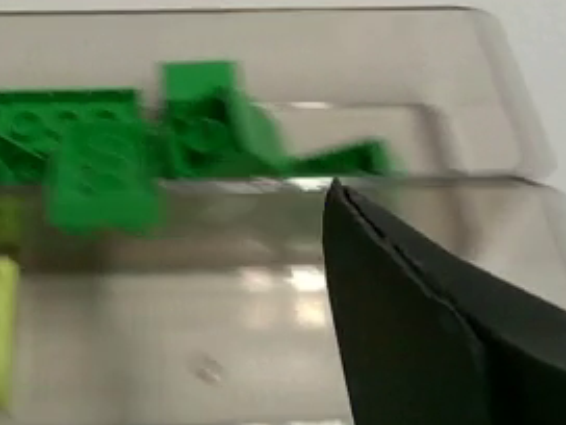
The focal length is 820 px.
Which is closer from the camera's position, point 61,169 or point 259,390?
point 61,169

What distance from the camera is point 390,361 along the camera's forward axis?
0.375 ft

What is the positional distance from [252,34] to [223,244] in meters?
0.081

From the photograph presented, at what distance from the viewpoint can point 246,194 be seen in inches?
9.97

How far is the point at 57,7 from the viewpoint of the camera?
0.363 metres

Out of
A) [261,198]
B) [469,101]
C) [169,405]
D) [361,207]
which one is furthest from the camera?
[469,101]

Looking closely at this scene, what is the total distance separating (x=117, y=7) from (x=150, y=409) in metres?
0.188

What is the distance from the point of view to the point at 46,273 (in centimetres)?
28.4

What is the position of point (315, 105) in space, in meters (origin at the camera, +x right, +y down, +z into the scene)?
(0.013, -0.046, 0.351)

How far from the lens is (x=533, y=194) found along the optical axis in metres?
0.276

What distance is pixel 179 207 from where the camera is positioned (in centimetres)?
25.6

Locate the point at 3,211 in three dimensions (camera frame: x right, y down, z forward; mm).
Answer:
(-87, 0, 245)

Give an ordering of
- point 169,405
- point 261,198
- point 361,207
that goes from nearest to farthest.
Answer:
point 361,207, point 261,198, point 169,405

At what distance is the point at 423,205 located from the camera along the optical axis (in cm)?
27.3

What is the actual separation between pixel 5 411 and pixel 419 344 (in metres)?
0.204

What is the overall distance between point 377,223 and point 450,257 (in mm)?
16

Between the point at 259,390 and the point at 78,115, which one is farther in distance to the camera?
the point at 78,115

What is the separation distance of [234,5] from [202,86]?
0.293ft

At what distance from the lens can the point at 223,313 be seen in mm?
300

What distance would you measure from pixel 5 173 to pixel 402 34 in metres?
0.158

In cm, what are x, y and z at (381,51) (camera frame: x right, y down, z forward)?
(3.8, -6.4, 32.4)

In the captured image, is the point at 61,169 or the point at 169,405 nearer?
the point at 61,169

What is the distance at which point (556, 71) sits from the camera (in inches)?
15.16
